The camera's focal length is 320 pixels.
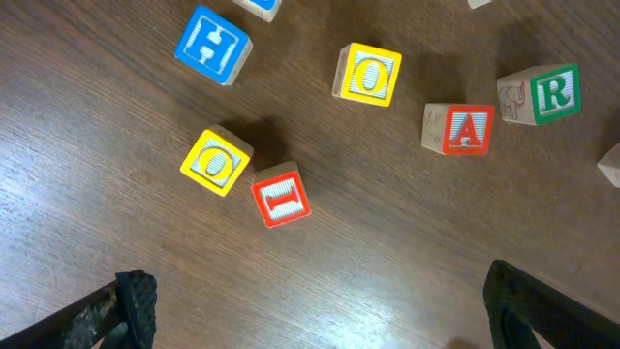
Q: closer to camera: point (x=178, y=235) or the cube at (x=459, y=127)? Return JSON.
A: {"answer": "cube at (x=459, y=127)"}
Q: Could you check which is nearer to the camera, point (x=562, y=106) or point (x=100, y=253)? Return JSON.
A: {"answer": "point (x=562, y=106)"}
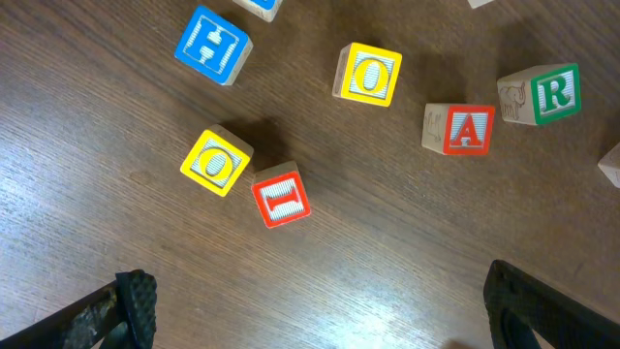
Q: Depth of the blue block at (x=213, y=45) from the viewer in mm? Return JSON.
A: {"answer_mm": 166}
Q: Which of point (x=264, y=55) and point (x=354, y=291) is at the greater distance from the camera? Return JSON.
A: {"answer": "point (x=354, y=291)"}
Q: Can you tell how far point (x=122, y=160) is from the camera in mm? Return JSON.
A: {"answer_mm": 206}
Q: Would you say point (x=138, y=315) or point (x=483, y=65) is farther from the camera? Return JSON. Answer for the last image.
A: {"answer": "point (x=483, y=65)"}
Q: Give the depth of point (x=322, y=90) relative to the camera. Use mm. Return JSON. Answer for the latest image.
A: {"answer_mm": 206}
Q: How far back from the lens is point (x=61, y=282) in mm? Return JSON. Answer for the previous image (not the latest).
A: {"answer_mm": 224}
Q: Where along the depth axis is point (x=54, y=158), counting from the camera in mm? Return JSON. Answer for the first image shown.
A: {"answer_mm": 202}
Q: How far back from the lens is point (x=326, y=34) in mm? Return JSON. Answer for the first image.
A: {"answer_mm": 198}
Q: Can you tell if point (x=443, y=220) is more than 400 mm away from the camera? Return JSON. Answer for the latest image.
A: {"answer": false}
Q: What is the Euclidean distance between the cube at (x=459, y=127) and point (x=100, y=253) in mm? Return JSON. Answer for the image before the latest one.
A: {"answer_mm": 256}
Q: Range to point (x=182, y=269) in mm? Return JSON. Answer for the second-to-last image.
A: {"answer_mm": 230}
